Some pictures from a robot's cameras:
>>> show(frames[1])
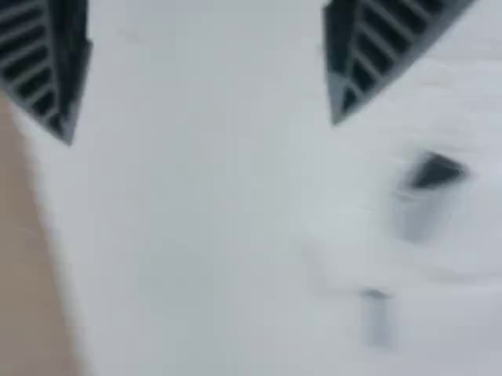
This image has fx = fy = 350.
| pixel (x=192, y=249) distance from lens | 29.0 centimeters. |
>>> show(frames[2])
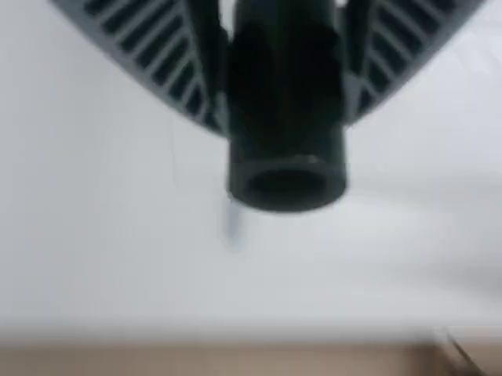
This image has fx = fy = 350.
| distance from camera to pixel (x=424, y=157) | 29.2 centimeters. |
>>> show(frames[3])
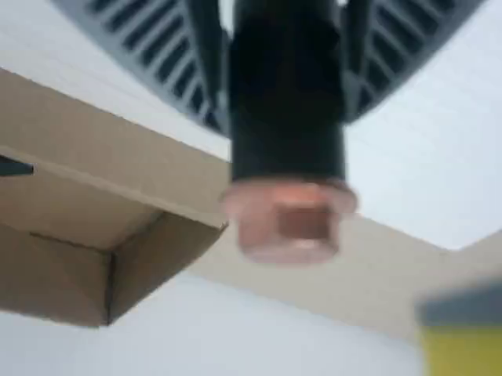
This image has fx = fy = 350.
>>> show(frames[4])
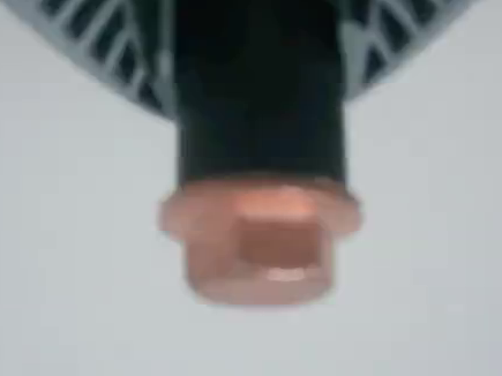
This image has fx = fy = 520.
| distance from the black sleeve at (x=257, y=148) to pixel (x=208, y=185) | 1.3 centimeters. |
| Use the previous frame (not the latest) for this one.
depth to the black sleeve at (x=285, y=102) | 11.9 centimeters. |
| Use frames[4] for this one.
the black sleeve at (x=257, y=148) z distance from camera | 10.6 centimeters. |
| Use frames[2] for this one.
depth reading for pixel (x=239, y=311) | 29.6 centimeters. |
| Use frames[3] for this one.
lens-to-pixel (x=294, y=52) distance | 12.1 centimeters. |
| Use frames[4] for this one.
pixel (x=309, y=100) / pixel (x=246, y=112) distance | 1.5 centimeters. |
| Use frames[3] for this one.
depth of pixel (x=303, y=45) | 12.2 centimeters. |
